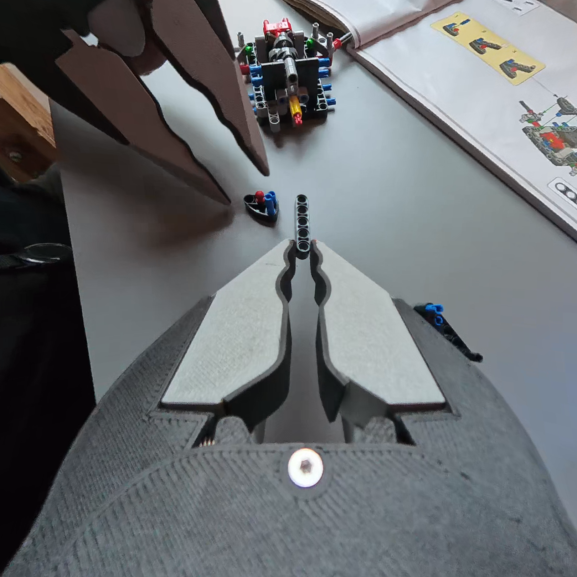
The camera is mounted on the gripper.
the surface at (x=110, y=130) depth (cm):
14.7
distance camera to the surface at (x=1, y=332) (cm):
18.6
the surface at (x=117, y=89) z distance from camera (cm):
14.0
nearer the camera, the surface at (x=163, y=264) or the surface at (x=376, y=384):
surface at (x=376, y=384)
